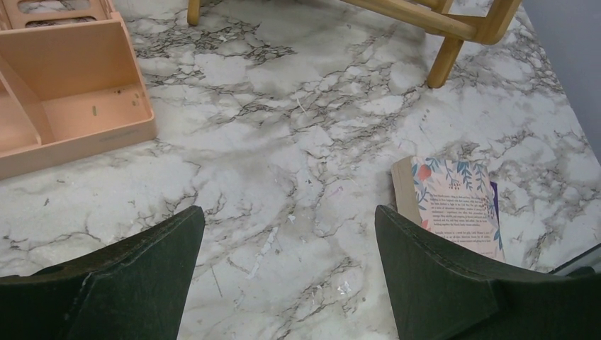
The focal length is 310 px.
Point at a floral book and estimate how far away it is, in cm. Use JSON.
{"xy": [445, 193], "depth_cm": 35.1}
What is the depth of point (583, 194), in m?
0.529
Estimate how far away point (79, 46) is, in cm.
23.3
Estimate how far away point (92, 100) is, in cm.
28.6
